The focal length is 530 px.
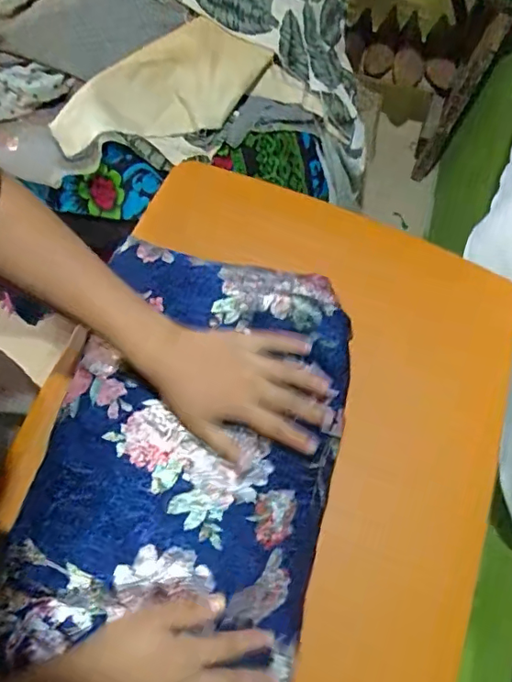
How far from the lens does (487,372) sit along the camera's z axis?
2.317 ft

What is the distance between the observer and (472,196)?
145.1 cm

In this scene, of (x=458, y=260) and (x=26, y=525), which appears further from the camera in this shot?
(x=458, y=260)

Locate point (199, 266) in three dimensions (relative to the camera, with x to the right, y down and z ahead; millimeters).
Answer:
(-53, -71, 495)

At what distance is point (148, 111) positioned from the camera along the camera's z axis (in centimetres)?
75.6

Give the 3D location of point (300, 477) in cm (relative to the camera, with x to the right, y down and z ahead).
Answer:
(3.8, 11.7, 45.3)

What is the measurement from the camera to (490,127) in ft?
4.222

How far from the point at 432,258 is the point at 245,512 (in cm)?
41.5

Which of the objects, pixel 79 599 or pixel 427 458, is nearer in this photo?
pixel 79 599

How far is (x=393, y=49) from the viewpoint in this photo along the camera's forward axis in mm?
1364

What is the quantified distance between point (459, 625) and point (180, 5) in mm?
954

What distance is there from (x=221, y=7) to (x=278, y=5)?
0.334ft

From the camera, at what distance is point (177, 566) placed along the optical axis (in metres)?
0.411

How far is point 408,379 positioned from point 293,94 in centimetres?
48.5

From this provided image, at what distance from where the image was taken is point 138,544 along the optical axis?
412 mm

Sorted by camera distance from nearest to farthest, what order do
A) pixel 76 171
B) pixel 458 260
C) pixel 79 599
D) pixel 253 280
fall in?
pixel 79 599 < pixel 253 280 < pixel 458 260 < pixel 76 171

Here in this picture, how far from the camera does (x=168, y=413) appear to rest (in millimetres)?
441

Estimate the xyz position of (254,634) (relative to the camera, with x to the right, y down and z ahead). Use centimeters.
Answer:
(-0.1, 23.0, 41.0)

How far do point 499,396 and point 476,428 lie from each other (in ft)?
0.189

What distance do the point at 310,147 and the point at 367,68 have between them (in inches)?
27.05

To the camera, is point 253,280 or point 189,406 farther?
point 253,280

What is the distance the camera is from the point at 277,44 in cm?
81.1

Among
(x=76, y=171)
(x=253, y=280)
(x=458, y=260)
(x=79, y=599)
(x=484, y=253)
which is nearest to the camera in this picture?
(x=79, y=599)
